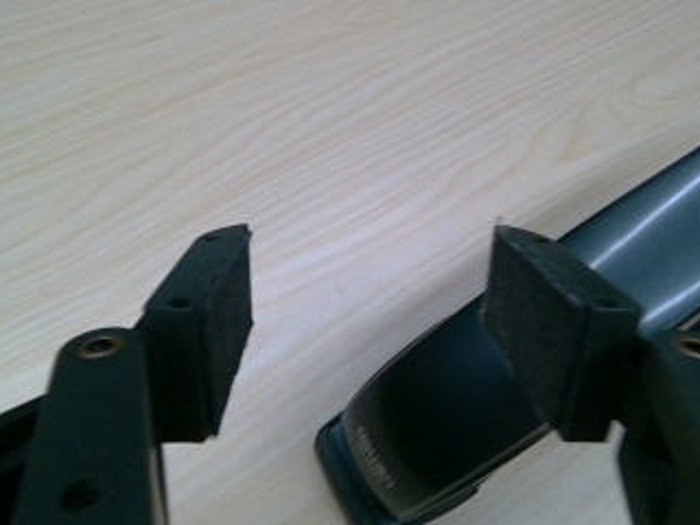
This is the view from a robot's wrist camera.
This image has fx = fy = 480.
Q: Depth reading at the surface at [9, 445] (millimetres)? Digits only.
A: 65
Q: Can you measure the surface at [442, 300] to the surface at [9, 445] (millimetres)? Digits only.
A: 195
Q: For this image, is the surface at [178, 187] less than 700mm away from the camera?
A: Yes.
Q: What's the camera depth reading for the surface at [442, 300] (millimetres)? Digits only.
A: 236
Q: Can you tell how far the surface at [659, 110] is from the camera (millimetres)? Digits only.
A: 315
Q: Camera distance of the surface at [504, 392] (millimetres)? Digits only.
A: 144
